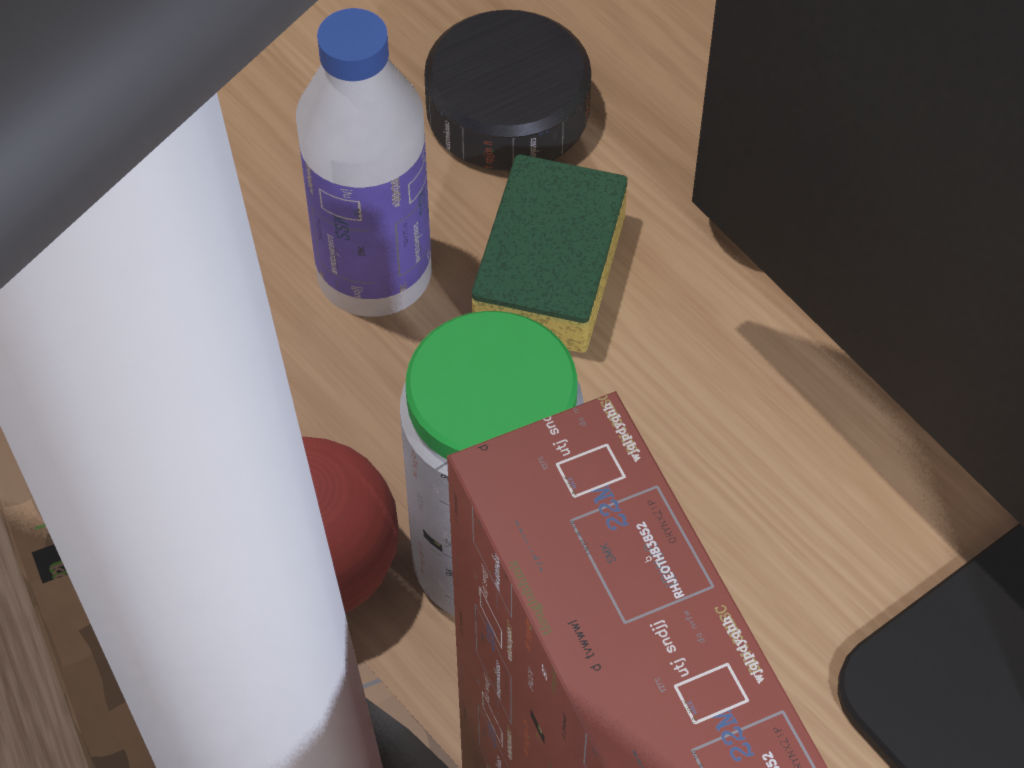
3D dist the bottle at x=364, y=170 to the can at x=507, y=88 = 153 mm.
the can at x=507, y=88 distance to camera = 1054 mm.
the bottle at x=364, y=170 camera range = 925 mm.
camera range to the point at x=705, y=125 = 902 mm.
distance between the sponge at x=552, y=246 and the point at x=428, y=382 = 200 mm.
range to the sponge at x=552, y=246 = 1004 mm.
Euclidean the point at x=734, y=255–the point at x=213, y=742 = 505 mm.
